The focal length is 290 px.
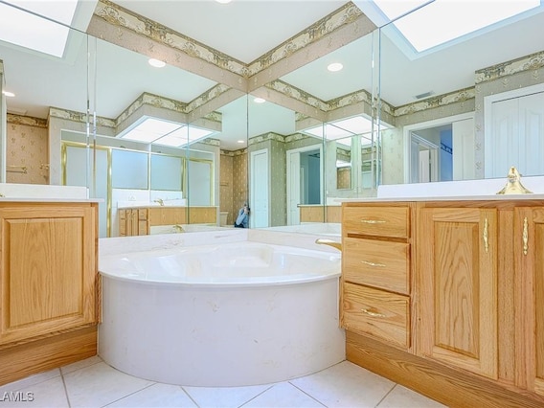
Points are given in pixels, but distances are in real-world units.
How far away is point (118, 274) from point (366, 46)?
228 centimetres

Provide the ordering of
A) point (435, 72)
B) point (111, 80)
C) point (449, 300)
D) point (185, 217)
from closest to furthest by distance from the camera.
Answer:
point (449, 300) < point (435, 72) < point (111, 80) < point (185, 217)

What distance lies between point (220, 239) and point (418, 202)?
1.83 meters

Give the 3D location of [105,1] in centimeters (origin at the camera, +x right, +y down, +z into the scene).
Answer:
(-123, -149, 211)

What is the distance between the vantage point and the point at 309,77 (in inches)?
100

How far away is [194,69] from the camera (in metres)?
2.63

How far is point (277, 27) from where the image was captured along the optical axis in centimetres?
244

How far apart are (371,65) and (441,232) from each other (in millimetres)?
1484

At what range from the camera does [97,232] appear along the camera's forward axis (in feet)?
5.31

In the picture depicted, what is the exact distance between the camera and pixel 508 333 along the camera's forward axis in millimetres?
1034

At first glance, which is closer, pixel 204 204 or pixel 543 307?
pixel 543 307

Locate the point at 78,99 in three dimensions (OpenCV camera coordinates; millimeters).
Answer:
(-1382, -747, 2041)

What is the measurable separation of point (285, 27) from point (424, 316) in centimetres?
241

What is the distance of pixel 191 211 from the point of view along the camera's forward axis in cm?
277

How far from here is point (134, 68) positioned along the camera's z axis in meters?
2.32

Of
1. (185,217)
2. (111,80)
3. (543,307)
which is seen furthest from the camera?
(185,217)

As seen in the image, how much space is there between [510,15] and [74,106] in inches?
108

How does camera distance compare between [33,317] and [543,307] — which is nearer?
[543,307]

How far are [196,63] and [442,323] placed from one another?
2714 mm

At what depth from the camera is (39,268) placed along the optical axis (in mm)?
1402

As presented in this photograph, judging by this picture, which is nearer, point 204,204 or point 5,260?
point 5,260

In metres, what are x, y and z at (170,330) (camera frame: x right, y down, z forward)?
(-0.49, 0.62, 1.39)

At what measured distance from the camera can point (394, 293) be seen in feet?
4.45
